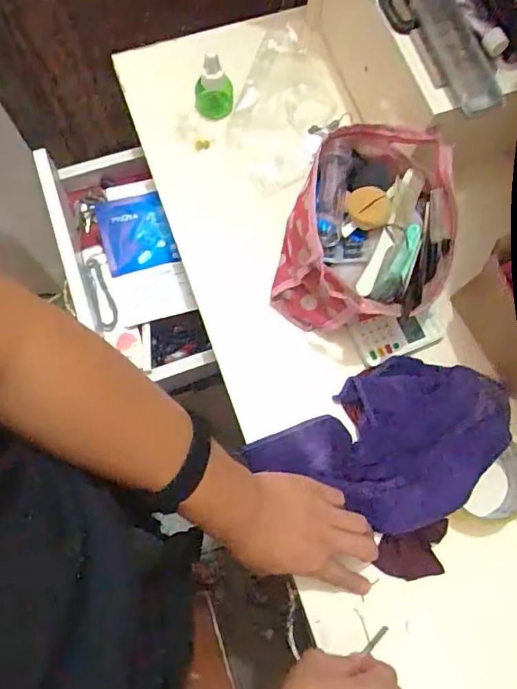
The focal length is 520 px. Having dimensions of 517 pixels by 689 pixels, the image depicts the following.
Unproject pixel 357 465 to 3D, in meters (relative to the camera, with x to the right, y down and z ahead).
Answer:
(0.095, 0.116, 0.504)

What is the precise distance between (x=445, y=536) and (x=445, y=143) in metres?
0.378

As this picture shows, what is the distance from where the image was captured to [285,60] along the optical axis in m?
0.648

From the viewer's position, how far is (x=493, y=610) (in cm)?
48.4

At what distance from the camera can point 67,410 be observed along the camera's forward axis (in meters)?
0.276

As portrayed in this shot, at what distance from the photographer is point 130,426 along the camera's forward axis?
30.2 cm

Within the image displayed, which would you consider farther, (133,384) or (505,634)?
(505,634)

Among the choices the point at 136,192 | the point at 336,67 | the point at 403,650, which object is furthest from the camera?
the point at 136,192

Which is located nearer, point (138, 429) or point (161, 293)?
point (138, 429)

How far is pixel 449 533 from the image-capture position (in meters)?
0.493

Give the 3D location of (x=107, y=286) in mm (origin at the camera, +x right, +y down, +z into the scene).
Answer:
(-187, -72, 649)

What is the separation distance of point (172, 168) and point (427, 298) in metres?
0.334

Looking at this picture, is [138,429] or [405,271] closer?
[138,429]

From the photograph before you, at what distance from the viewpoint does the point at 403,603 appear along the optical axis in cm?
48.3

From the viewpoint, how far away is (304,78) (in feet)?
2.062

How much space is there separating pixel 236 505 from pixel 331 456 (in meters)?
0.147

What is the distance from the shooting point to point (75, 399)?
10.93 inches

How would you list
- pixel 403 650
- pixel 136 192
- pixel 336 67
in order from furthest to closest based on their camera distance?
pixel 136 192
pixel 336 67
pixel 403 650

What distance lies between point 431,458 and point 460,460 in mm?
25

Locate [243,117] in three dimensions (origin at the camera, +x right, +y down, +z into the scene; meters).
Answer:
(-0.018, -0.269, 0.622)

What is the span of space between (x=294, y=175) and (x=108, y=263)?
0.254 metres

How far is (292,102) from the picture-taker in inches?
24.63

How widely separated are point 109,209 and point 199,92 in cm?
18.3
